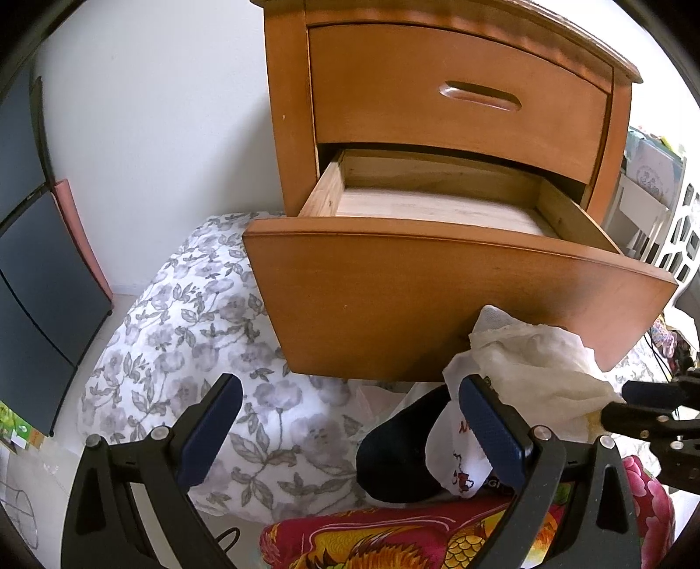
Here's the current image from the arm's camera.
Q: does the spot at pixel (423, 182) sit further than 30 centimetres away from the lens
Yes or no?
A: Yes.
Q: How far is the spot at pixel (348, 437) from me, looking through this camera? A rough figure will do.
A: About 31 centimetres from the camera.
Q: Depth reading at the spot at pixel (209, 378)? A rough figure will do.
A: The camera is 37 centimetres from the spot at pixel (209, 378).
Q: Range to the spot at pixel (401, 184)? A rough figure will do.
A: Depth: 40 centimetres.
Q: Estimate depth: the spot at pixel (162, 381). A rough figure will do.
A: It's roughly 36 centimetres from the lens.
Q: I'm trying to tell which is farther from the camera, the spot at pixel (495, 199) or the spot at pixel (316, 305).
A: My answer is the spot at pixel (495, 199).
Q: What's the distance between the spot at pixel (316, 305) and the spot at pixel (401, 184)? A rough figure will do.
A: Just about 31 centimetres.
Q: How far apart, point to point, are the spot at pixel (423, 182) and the spot at pixel (209, 378)? A rough figure will do.
A: ~46 centimetres
